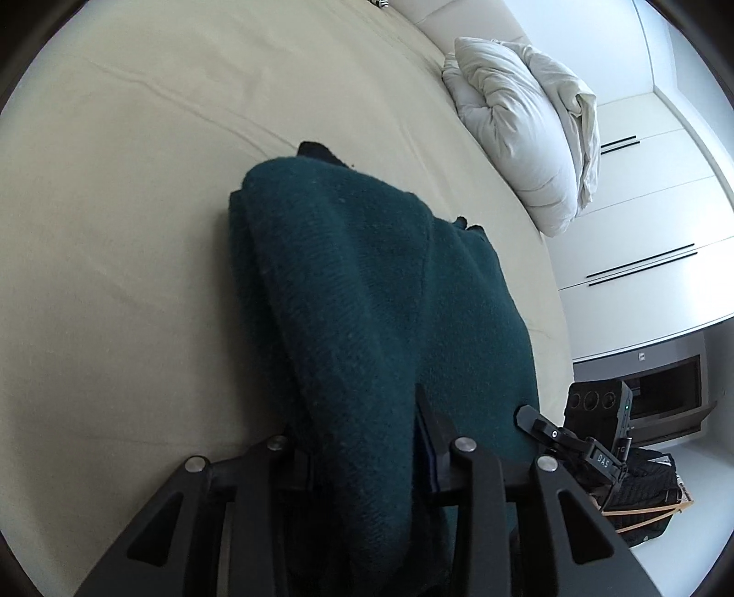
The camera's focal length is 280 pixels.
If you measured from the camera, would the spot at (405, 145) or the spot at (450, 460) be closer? the spot at (450, 460)
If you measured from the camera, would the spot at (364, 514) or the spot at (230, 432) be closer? the spot at (364, 514)
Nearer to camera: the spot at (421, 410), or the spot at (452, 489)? the spot at (452, 489)
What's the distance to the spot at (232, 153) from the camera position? 4.2 inches
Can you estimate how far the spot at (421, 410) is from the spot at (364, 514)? 1.7 inches
